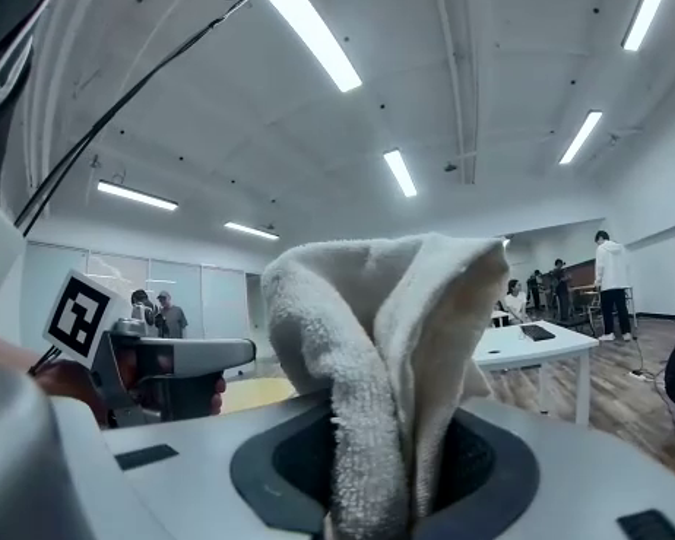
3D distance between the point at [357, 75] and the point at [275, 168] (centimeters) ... 266.9
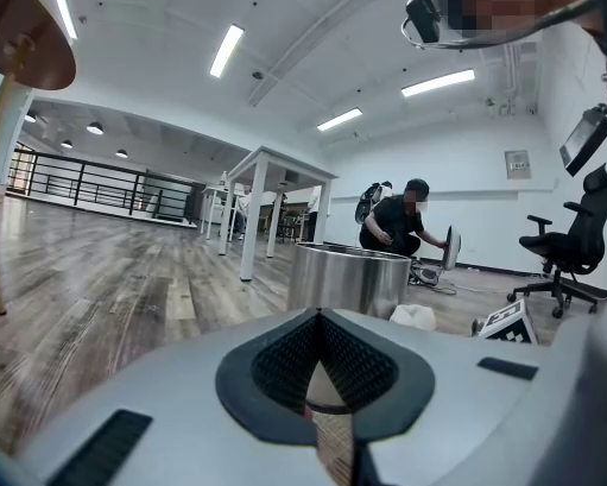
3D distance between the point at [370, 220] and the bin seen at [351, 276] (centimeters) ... 147.4
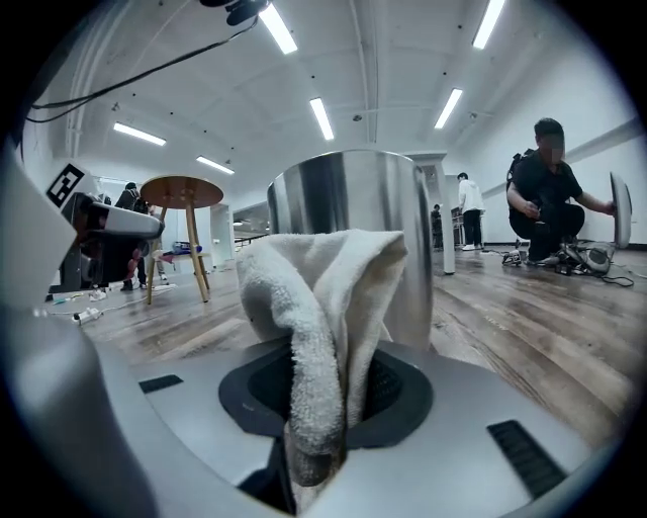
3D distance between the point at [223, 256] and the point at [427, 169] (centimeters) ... 616.8
